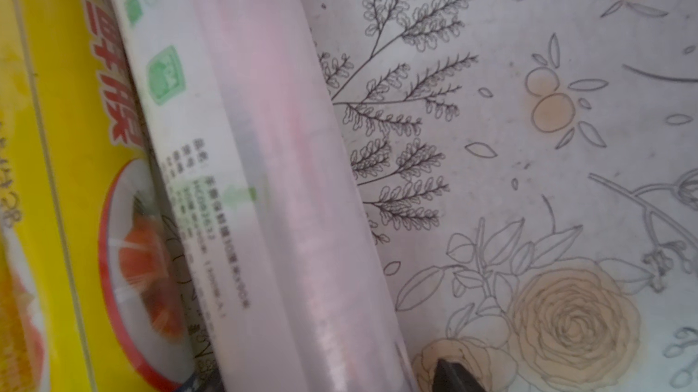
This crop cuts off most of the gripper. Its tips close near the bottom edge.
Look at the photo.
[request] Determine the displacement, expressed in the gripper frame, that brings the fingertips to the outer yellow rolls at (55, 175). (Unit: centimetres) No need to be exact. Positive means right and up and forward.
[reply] [-8, 6, 2]
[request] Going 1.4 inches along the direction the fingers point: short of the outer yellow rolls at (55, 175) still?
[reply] no
